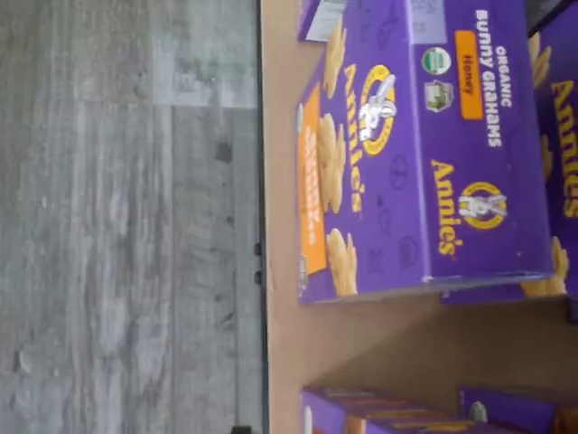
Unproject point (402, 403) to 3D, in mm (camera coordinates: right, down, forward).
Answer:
(54, 90, 280)

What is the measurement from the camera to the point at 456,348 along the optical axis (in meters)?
0.378

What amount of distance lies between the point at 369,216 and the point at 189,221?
23.7 centimetres

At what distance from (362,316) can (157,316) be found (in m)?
0.155

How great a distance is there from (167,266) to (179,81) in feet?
0.495

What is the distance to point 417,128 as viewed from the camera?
0.181 meters

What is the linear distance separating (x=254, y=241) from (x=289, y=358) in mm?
111

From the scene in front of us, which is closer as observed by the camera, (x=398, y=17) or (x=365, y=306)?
(x=398, y=17)

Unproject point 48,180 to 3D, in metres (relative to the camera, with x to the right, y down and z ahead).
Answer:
(-0.186, -0.035, 0.411)

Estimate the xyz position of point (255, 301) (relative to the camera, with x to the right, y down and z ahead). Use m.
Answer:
(-0.033, 0.059, 0.427)

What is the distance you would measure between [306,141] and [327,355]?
0.464ft

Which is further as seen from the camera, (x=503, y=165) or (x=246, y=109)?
(x=246, y=109)

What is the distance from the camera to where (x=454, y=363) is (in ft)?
1.234

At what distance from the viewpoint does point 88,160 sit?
41.9 cm

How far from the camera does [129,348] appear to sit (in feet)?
1.317

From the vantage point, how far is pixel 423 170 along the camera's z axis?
0.178 meters

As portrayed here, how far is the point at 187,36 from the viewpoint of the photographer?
0.454 meters

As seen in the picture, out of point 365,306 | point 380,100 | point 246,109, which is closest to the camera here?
point 380,100

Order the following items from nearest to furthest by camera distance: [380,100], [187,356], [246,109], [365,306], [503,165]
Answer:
[503,165]
[380,100]
[365,306]
[187,356]
[246,109]

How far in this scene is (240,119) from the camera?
17.73 inches

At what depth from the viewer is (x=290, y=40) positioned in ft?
1.300

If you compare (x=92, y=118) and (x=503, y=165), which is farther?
(x=92, y=118)

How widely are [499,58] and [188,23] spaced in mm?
331
